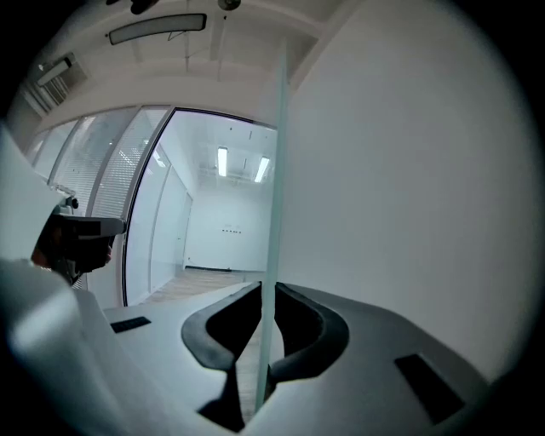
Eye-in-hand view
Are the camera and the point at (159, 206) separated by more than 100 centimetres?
yes
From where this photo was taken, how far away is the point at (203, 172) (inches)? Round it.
approx. 159 inches
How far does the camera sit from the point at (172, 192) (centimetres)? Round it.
approx. 230 centimetres
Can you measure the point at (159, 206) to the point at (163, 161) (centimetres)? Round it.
approx. 80 centimetres
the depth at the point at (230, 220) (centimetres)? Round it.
approx. 437 centimetres
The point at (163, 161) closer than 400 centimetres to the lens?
yes
